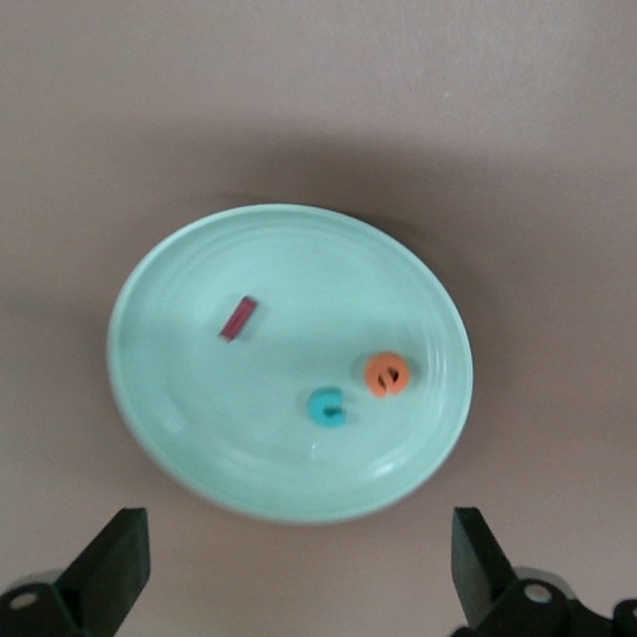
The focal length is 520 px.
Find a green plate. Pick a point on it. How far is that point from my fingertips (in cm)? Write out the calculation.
Where the fingertips would meet: pixel (302, 518), depth ~ 16.4 cm
Green plate: pixel (216, 405), depth ~ 31.5 cm
Forward = object depth - fingertip depth = 31.5 - 16.4 = 15.1 cm
Right of the fingertips ~ -6.2 cm
Down from the fingertips ~ -1.3 cm
Straight-line distance = sqrt(forward**2 + right**2 + down**2) = sqrt(15.1**2 + (-6.2)**2 + (-1.3)**2) = 16.4 cm
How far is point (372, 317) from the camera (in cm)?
28.4
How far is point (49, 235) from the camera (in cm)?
28.2
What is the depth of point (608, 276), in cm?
26.8
